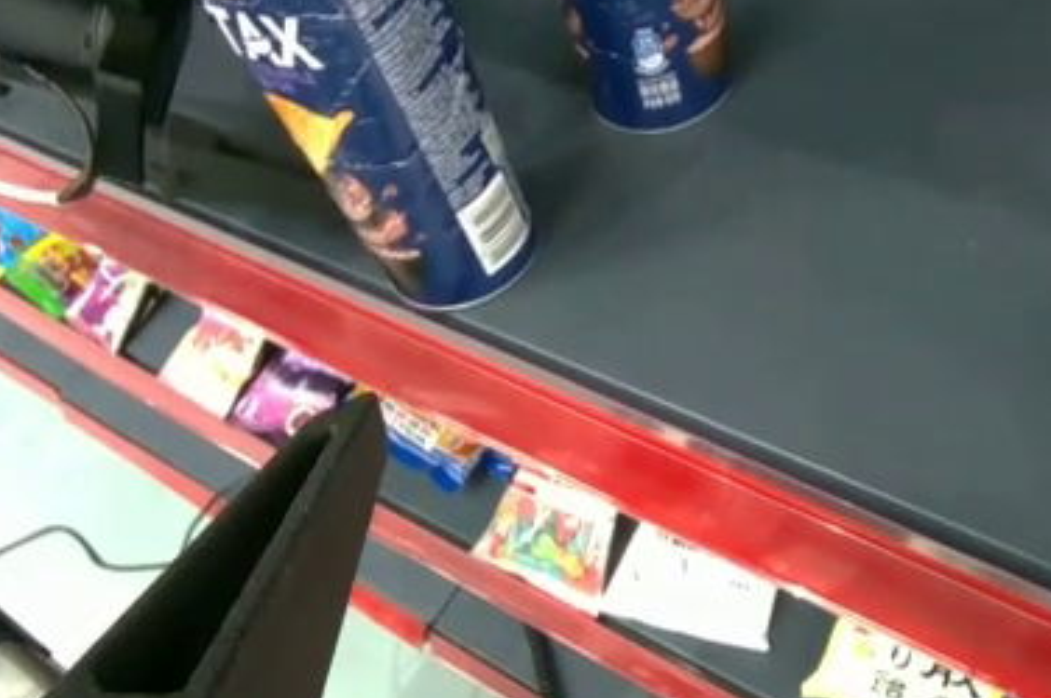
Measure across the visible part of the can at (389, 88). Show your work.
Real span ≈ 6.1 cm
Endpoints: (300, 149), (462, 40)
Span in pixels = sqrt((462 - 300)^2 + (149 - 40)^2) = 195 px
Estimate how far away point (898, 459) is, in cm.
29.1
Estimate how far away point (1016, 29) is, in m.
0.39
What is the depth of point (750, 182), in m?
0.36
